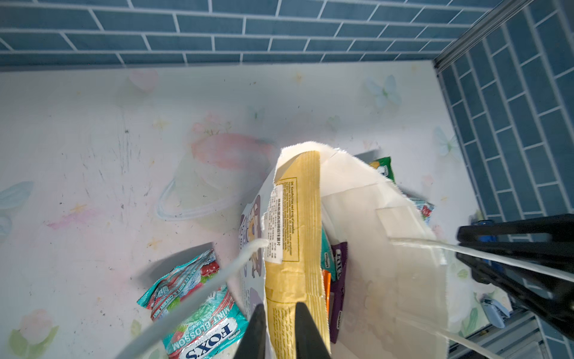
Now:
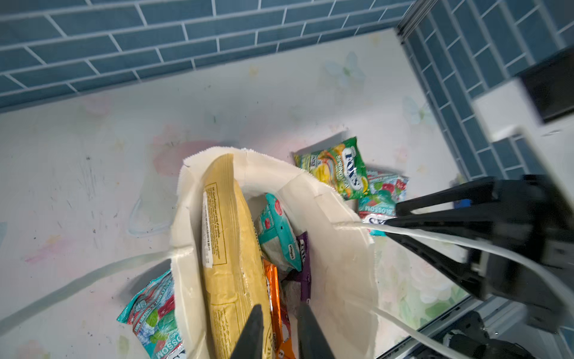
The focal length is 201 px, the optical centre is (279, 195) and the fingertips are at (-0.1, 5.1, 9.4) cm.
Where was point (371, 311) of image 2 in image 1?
[436, 333]
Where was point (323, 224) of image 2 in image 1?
[374, 237]
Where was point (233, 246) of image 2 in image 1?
[311, 244]
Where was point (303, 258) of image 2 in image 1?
[339, 269]
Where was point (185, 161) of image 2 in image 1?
[282, 151]
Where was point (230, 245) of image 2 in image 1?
[305, 242]
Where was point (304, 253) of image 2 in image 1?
[340, 263]
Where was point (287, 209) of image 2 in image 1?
[325, 217]
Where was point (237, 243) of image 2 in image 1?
[317, 242]
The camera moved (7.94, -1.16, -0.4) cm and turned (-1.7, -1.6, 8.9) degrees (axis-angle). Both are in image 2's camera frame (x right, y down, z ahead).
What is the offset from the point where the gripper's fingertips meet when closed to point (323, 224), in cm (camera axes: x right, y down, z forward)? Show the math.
In image 1: (374, 237)
Lens distortion: small
Without the rotation = (374, 237) rotated by (1.7, 1.6, -8.9) degrees = (385, 216)
Disparity in x = 385 − 323 = 62 px
Pixels from centre = 385 − 279 = 106 px
Depth = (focal length × move right − pixels from centre × move ahead) ÷ disparity = (201 × 7.94 − 106 × (-0.4)) ÷ 62 = (1595.94 − (-42.4)) ÷ 62 = 1638.34 ÷ 62 = 26.4 cm
Right of the camera ≈ 5.7 cm
Down from the camera ≈ 3.5 cm
From the fingertips = (right, down, depth) − fingertips = (5.7, 3.5, 26.4) − (-0.1, 5.1, 9.4) = (5.8, -1.6, 17.0) cm
Between the fingers? no
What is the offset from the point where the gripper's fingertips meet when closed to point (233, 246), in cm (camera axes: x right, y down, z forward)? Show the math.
In image 1: (311, 244)
Lens distortion: small
Without the rotation = (311, 244) rotated by (1.7, 1.6, -8.9) degrees = (323, 232)
Disparity in x = 323 − 233 = 90 px
Pixels from centre = 323 − 279 = 44 px
Depth = (focal length × move right − pixels from centre × move ahead) ÷ disparity = (201 × 7.94 − 44 × (-0.4)) ÷ 90 = (1595.94 − (-17.6)) ÷ 90 = 1613.54 ÷ 90 = 17.9 cm
Right of the camera ≈ -4.1 cm
Down from the camera ≈ 4.2 cm
From the fingertips = (right, down, depth) − fingertips = (-4.1, 4.2, 17.9) − (-0.1, 5.1, 9.4) = (-4.0, -0.9, 8.5) cm
Between the fingers? no
